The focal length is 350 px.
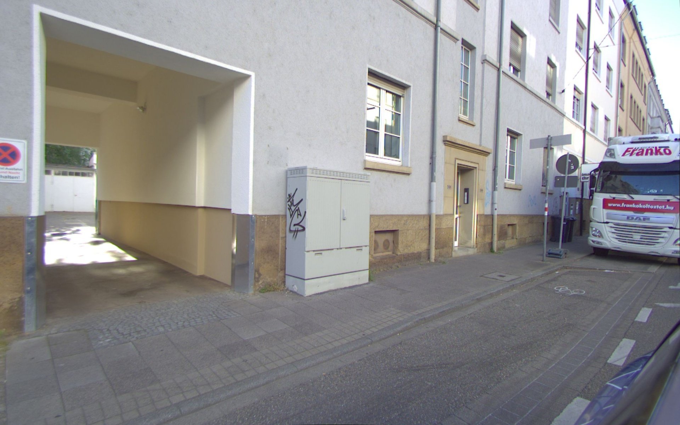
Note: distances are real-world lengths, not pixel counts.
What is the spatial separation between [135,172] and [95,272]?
3590mm

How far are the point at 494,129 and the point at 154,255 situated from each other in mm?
9937

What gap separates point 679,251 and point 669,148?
2.76 m

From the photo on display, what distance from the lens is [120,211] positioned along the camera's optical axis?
34.7 feet

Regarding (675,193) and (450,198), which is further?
(675,193)

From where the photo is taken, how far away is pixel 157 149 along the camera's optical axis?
7791 mm

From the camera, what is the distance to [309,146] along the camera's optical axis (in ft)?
19.1

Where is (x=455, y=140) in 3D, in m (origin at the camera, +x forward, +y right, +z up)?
(8.90, 3.03, 1.65)

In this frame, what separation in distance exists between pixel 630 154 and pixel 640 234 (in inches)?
89.1

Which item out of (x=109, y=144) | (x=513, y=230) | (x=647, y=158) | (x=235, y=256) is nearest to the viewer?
(x=235, y=256)

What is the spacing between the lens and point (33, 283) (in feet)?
17.4

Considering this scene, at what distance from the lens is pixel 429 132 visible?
8.23m

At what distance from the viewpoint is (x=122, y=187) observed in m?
10.1

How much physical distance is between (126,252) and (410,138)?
709 centimetres

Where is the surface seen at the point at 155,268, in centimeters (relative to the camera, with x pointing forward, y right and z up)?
(662, -339, -108)

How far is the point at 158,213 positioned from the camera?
26.1 feet

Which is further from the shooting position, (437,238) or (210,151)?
(437,238)

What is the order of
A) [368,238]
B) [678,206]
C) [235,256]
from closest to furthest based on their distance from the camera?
[235,256], [368,238], [678,206]

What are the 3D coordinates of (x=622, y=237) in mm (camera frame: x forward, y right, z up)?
(10356, 8468, -808)

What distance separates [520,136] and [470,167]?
3791 mm

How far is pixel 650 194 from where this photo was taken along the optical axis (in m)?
9.92

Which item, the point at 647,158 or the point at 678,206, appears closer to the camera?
the point at 678,206

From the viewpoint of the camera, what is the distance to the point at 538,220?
13.5 metres
